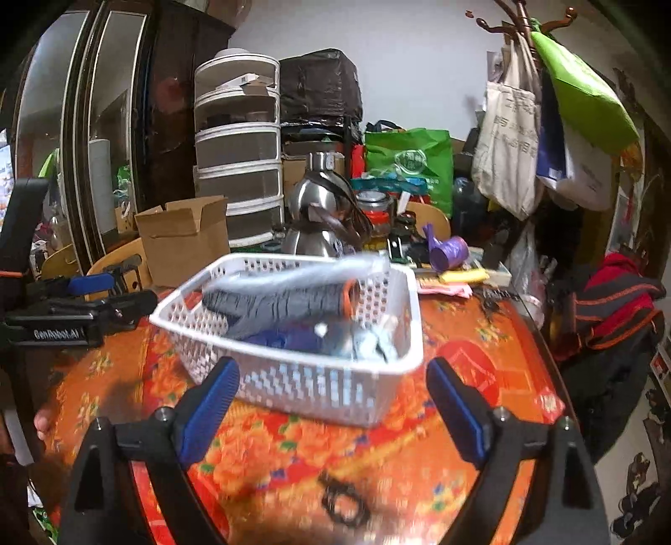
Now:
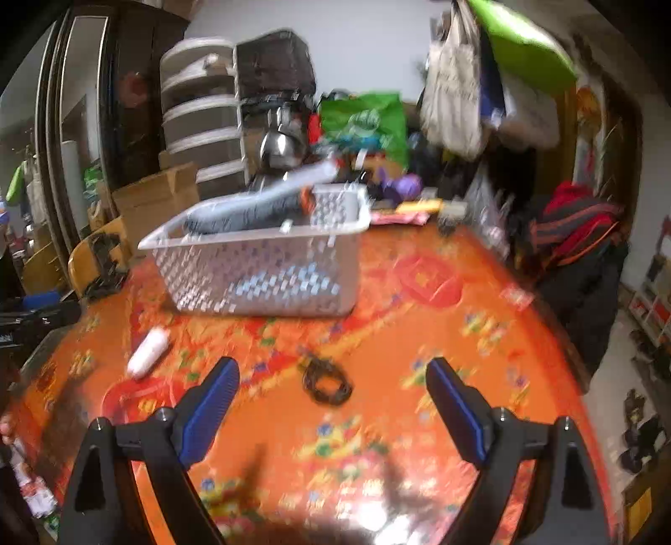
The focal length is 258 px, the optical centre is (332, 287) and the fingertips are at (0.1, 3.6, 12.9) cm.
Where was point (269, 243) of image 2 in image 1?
[298, 363]
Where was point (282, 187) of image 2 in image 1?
[321, 273]
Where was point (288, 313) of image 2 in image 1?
[313, 416]
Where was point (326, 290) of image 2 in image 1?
[359, 403]
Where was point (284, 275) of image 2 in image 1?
[313, 384]
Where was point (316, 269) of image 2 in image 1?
[350, 385]
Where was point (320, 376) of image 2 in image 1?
[339, 497]
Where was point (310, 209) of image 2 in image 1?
[352, 310]
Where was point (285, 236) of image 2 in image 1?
[319, 362]
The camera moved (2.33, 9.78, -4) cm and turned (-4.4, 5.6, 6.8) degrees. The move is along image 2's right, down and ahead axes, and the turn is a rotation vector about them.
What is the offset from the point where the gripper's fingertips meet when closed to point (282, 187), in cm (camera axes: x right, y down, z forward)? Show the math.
In image 1: (321, 273)
Lens distortion: too large to triangulate
Depth by eye ~ 31.4 cm
Right of the camera ~ -6.5 cm
Down from the camera ~ -13.2 cm
From the fingertips = (right, down, depth) - fingertips = (-6.5, -13.2, 31.4) - (0.1, 3.6, 12.9) = (-6.6, -16.8, 18.5) cm
Would the fingertips close on that exact spot? no
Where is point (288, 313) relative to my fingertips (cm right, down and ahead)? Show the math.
In image 1: (313, 416)
Lens distortion: too large to triangulate
Depth by eye ~ 32.0 cm
Right of the camera = (x - centre x) * depth / focal length = (288 - 332) * 32.0 / 258 = -5.5 cm
Down from the camera = (y - centre y) * depth / focal length = (313 - 287) * 32.0 / 258 = 3.2 cm
From the fingertips = (right, down, depth) - fingertips = (-5.5, 3.2, 32.0) - (0.1, 3.6, 12.9) = (-5.6, -0.4, 19.1) cm
Would the fingertips close on that exact spot? no
